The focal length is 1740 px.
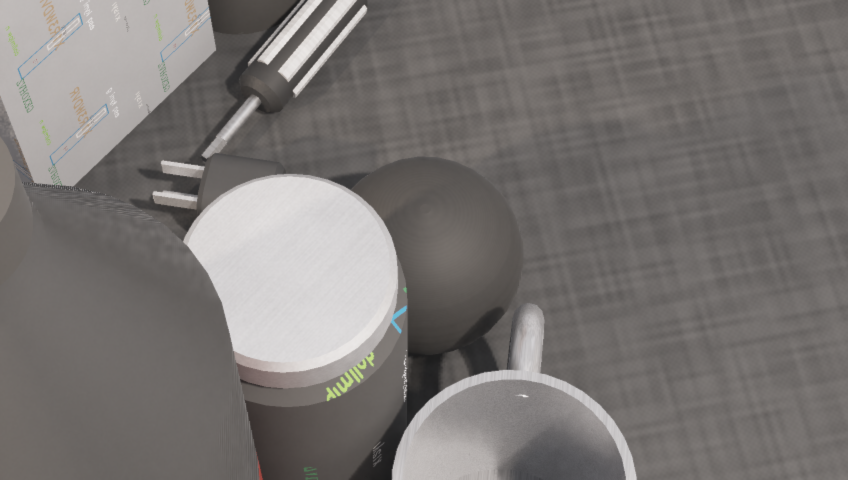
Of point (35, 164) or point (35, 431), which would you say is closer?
point (35, 431)

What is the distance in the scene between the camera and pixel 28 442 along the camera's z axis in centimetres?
32.1

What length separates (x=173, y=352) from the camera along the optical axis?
1.121 feet

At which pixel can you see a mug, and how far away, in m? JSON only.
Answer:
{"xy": [514, 424], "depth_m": 0.553}

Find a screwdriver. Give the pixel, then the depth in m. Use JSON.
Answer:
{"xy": [290, 59], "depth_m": 0.646}

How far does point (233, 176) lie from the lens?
0.611m

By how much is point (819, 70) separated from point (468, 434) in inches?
8.66

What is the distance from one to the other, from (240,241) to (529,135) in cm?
20.7

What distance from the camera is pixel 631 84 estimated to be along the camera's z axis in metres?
0.666

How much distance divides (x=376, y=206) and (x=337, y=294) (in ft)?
0.348

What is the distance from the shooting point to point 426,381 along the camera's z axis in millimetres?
609

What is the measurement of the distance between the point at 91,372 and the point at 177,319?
2.8 cm

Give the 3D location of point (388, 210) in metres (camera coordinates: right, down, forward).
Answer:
(-0.012, -0.010, 0.566)

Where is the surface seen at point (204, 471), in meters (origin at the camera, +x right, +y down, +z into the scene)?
(-0.045, 0.047, 0.354)

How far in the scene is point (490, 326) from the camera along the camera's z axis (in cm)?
58.5

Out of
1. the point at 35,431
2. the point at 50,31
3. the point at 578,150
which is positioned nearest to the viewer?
the point at 35,431

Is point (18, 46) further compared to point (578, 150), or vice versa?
point (578, 150)

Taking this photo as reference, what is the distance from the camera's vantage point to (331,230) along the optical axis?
1.558 feet

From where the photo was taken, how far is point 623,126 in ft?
2.157
